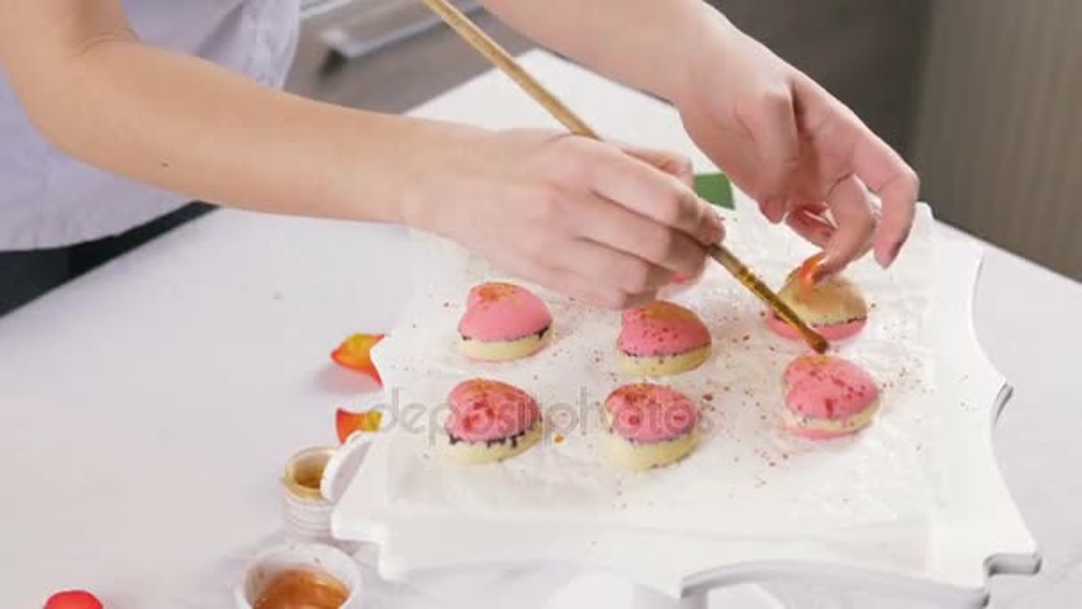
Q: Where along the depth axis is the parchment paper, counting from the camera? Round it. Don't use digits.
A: one hundred thirteen centimetres
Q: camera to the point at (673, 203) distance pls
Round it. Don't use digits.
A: one hundred three centimetres
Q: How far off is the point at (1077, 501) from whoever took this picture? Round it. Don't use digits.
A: one hundred twenty-eight centimetres
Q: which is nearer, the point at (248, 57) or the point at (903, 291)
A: the point at (903, 291)
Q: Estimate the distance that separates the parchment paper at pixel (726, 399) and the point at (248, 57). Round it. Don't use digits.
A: forty-nine centimetres
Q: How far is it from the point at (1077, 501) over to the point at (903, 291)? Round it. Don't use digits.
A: eighteen centimetres
